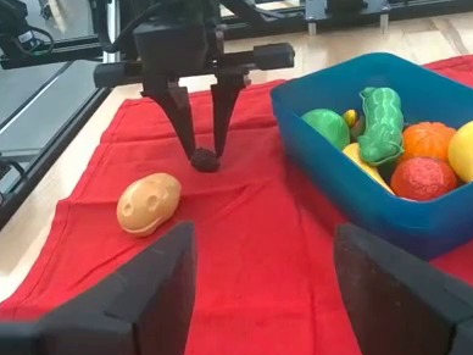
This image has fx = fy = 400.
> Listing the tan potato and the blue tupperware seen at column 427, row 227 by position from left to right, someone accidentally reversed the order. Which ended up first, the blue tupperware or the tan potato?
The blue tupperware
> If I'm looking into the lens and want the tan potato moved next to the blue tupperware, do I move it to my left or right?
Left
